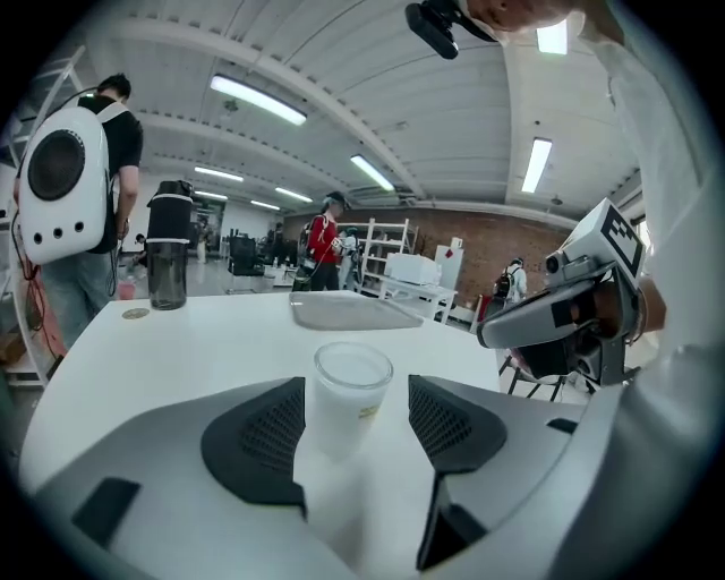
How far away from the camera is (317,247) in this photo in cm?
161.4

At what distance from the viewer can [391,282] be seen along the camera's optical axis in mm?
1570

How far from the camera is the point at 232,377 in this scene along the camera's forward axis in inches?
6.43

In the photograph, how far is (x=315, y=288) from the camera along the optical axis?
1.73 meters

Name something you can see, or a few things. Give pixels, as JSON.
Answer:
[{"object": "cup", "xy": [351, 391]}]

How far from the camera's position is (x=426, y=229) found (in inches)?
158.37

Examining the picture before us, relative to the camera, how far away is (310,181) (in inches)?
170.19

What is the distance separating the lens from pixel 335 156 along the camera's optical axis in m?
2.98

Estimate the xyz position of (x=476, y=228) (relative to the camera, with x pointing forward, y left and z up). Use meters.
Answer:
(3.311, -2.577, 1.423)

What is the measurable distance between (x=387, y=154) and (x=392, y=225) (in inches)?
66.24

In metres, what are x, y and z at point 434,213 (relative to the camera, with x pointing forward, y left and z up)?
(3.869, -1.809, 1.944)

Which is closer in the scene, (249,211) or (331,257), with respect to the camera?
(331,257)

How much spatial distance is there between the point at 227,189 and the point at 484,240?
757.7 centimetres

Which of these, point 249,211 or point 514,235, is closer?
point 514,235

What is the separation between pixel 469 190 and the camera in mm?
3083

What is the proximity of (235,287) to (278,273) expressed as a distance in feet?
3.10

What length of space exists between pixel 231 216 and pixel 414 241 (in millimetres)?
5753

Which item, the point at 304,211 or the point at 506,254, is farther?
the point at 304,211
